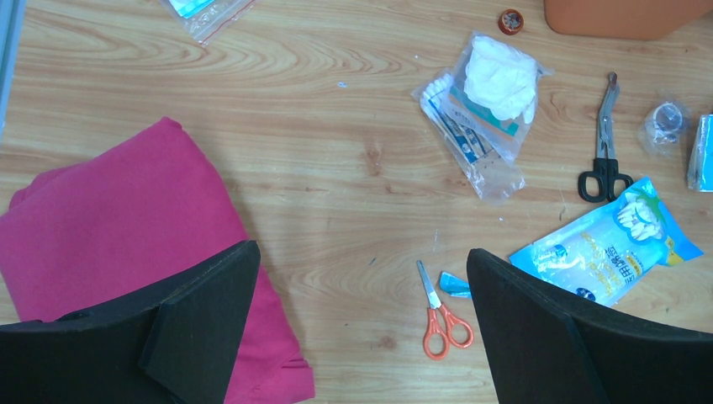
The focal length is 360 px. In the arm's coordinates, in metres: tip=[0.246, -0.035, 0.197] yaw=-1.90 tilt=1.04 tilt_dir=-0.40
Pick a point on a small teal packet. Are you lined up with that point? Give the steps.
Small teal packet: at (593, 258)
Spot straight below the gripper: (336, 257)
Offset right in the image ≈ 0.251 m
Offset up in the image ≈ 0.004 m
Image right, in the arm's axes = (cos(yaw), sin(yaw)) = (cos(-1.90), sin(-1.90)) = (-0.323, -0.946)
Image up, in the arm's axes = (-sin(yaw), cos(yaw)) = (0.946, -0.323)
Move = offset right · image right + offset up · image up = 0.251 · (-0.323, -0.946) + 0.004 · (0.946, -0.323) = (-0.077, -0.239) m
New position = tip + move = (0.246, -0.035) + (-0.077, -0.239) = (0.169, -0.274) m
Distance to move = √((-0.077)² + (-0.239)²) = 0.251 m
Lined up (within 0.02 m)? 0.251 ≥ 0.02, so no
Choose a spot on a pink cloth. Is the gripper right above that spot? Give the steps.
Pink cloth: at (117, 219)
Spot straight below the gripper: (336, 257)
Offset right in the image ≈ -0.163 m
Offset up in the image ≈ 0.022 m
Image right, in the arm's axes = (cos(yaw), sin(yaw)) = (cos(-1.90), sin(-1.90)) = (-0.323, -0.946)
Image up, in the arm's axes = (-sin(yaw), cos(yaw)) = (0.946, -0.323)
Move = offset right · image right + offset up · image up = -0.163 · (-0.323, -0.946) + 0.022 · (0.946, -0.323) = (0.073, 0.147) m
New position = tip + move = (0.246, -0.035) + (0.073, 0.147) = (0.319, 0.112) m
Distance to move = √(0.073² + 0.147²) = 0.164 m
Lined up (within 0.02 m)? 0.164 ≥ 0.02, so no
